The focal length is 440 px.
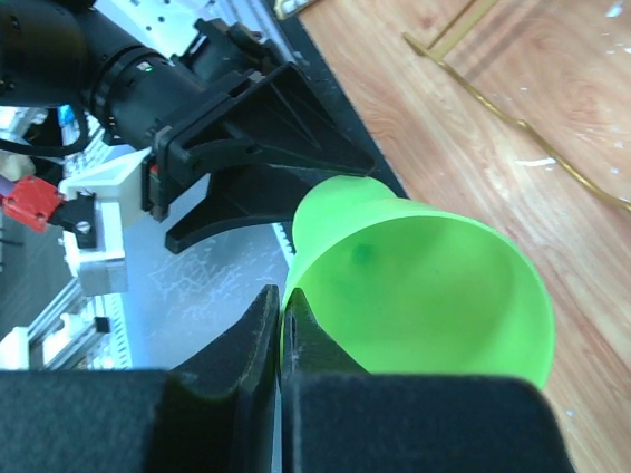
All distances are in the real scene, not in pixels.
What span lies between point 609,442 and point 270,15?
650 mm

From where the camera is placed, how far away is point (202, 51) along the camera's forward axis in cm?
46.2

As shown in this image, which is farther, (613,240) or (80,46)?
(613,240)

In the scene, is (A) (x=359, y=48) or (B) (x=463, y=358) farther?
(A) (x=359, y=48)

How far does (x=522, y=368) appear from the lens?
13.9cm

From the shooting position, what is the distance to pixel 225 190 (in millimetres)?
292

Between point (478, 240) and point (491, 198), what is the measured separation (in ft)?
0.85

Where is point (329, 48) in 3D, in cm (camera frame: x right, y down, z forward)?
(1.8, -24.1, 55.8)

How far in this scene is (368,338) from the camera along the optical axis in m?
0.18

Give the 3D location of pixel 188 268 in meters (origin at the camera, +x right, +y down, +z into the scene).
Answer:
(-0.186, 0.047, 0.632)

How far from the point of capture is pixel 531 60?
399 millimetres

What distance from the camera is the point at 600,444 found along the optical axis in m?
0.31

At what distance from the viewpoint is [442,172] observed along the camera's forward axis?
0.43 metres

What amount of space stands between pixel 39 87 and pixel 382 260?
18.9 cm

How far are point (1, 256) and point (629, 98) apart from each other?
4.69 metres

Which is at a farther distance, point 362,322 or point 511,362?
point 362,322

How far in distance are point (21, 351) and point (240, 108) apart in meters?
0.86

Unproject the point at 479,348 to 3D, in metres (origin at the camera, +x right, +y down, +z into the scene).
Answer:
(0.060, 0.041, 0.159)

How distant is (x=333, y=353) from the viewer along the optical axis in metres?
0.09

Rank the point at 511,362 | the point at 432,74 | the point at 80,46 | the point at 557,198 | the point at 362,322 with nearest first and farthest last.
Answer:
1. the point at 511,362
2. the point at 362,322
3. the point at 80,46
4. the point at 557,198
5. the point at 432,74

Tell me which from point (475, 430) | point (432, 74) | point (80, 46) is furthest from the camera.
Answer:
point (432, 74)

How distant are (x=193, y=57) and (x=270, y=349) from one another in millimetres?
450

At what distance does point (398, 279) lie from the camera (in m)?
0.19
